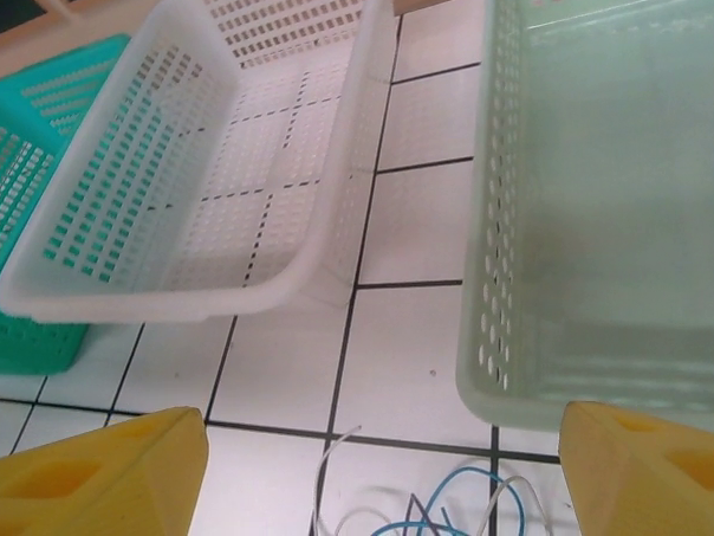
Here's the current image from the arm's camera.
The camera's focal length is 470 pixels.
Q: How far forward along the gripper's axis does the white basket at [208, 193] sit relative to the gripper's fingertips?
A: Around 0.354 meters to go.
Q: How far is the pale green basket at [607, 281] in front of your fingers, counting only the direction they point?
A: About 0.159 meters.
Q: Should the TCP slide left or right to align with the white basket at [208, 193]?
A: I'd say left.
Q: Estimate how far the pale green basket at [607, 281] sits to the left or right of the gripper tips.
A: Maybe 0.129 meters right.
